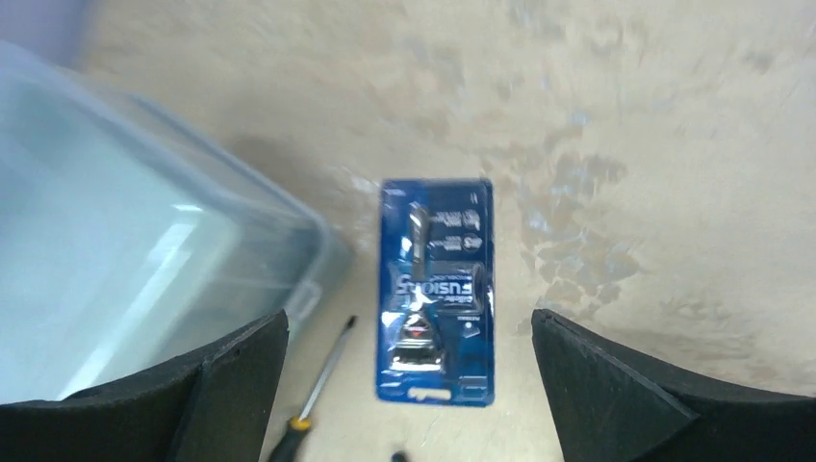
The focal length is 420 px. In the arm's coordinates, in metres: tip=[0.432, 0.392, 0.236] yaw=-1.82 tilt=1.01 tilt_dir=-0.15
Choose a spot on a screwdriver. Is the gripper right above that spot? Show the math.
Screwdriver: pixel (298, 425)
Going straight down, the gripper lands at: (454, 313)
Offset right in the picture ≈ -0.135 m
Offset up in the picture ≈ -0.095 m
Picture right, in the arm's axes = (cos(yaw), sin(yaw)) = (cos(-1.82), sin(-1.82)) = (-0.247, -0.969)
Picture up, in the arm's axes = (-sin(yaw), cos(yaw)) = (0.969, -0.247)
Move = offset right × picture right + offset up × picture up = -0.135 × (-0.247, -0.969) + (-0.095) × (0.969, -0.247) = (-0.059, 0.154) m
Goal = tip + move = (0.432, 0.392) + (-0.059, 0.154) = (0.373, 0.546) m
Distance to move = √((-0.059)² + 0.154²) = 0.165 m
Lined up (within 0.02 m)? 0.165 ≥ 0.02, so no
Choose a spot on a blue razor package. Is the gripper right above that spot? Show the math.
Blue razor package: pixel (434, 336)
Going straight down, the gripper lands at: (454, 313)
Offset right in the picture ≈ -0.018 m
Offset up in the picture ≈ -0.020 m
Picture right, in the arm's axes = (cos(yaw), sin(yaw)) = (cos(-1.82), sin(-1.82)) = (-0.247, -0.969)
Picture up, in the arm's axes = (-sin(yaw), cos(yaw)) = (0.969, -0.247)
Move = offset right × picture right + offset up × picture up = -0.018 × (-0.247, -0.969) + (-0.020) × (0.969, -0.247) = (-0.015, 0.022) m
Goal = tip + move = (0.432, 0.392) + (-0.015, 0.022) = (0.417, 0.414) m
Distance to move = √((-0.015)² + 0.022²) = 0.027 m
Lined up (within 0.02 m)? 0.027 ≥ 0.02, so no
